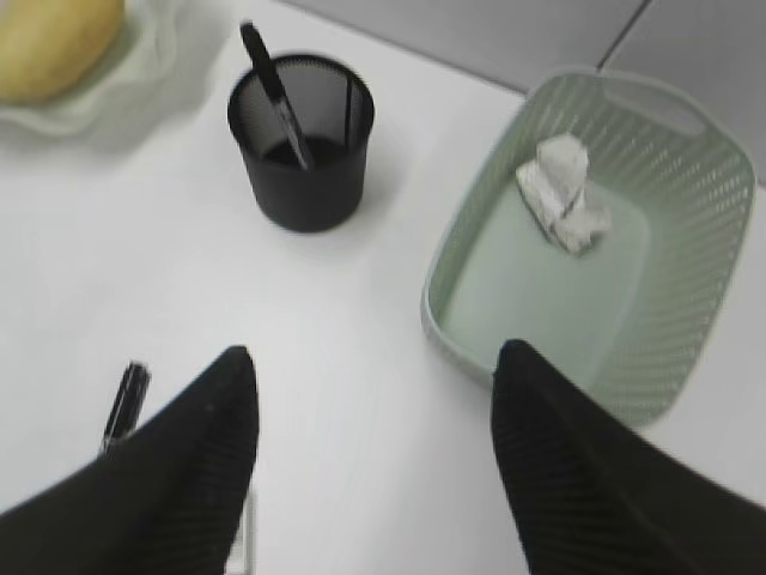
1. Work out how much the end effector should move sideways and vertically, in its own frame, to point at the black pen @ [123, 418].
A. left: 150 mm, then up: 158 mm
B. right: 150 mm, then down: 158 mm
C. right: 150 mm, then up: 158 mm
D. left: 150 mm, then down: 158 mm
D. left: 150 mm, then down: 158 mm
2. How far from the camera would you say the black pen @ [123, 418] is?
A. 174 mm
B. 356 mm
B. 356 mm
